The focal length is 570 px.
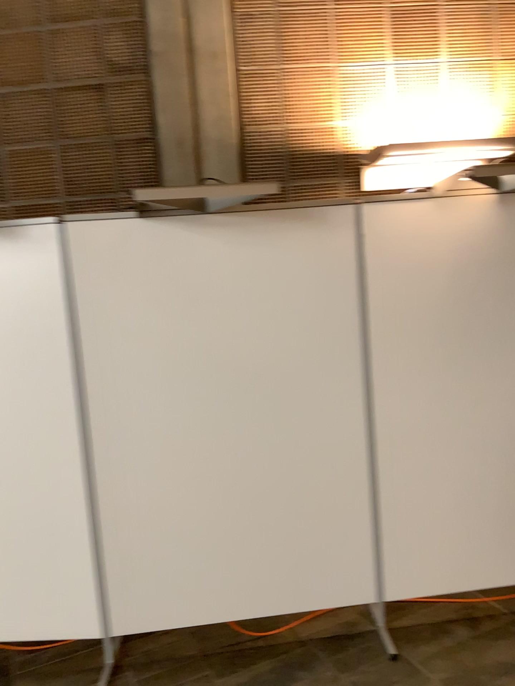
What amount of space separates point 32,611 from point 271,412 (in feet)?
4.55

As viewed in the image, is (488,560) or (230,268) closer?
(230,268)

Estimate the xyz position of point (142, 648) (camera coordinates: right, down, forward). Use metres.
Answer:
(-0.52, 1.43, 2.60)

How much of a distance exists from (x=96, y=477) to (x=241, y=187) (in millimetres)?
1356

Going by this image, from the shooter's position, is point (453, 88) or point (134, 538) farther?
point (453, 88)

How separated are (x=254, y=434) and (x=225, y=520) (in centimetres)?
40

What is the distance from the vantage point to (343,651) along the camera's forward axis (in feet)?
8.22

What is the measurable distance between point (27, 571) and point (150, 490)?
669 mm

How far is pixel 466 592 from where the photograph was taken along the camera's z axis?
108 inches

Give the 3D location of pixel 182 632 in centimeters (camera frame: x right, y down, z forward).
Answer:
(-35, 139, 266)

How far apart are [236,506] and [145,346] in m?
0.81

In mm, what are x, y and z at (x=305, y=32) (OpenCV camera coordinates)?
(223, -1371, 2572)

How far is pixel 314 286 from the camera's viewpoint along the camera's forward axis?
244 cm

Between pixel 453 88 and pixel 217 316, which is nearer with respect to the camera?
pixel 217 316

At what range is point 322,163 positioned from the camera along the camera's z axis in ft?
8.68

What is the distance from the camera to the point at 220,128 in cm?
258

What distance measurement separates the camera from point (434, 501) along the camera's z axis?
259 cm

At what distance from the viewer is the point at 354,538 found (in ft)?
8.45

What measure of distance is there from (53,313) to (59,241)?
0.30m

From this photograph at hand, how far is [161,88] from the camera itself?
2.58 m

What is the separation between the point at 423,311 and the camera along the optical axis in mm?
2494
